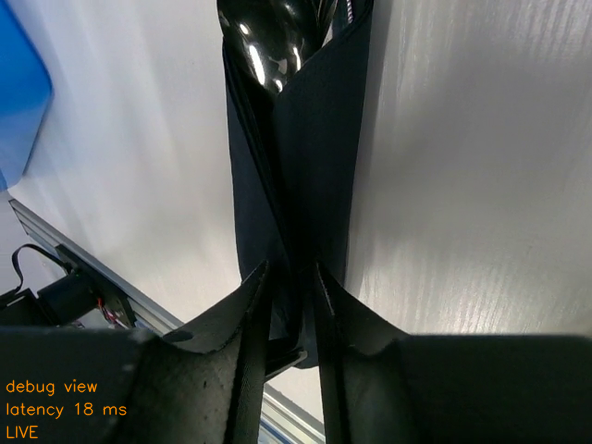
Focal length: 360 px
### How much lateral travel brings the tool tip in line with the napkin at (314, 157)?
0.4 inches to the right.

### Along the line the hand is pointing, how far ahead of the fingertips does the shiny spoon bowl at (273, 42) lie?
2.1 inches.

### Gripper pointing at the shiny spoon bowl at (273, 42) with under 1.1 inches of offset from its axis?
No.

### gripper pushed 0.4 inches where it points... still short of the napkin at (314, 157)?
Yes.

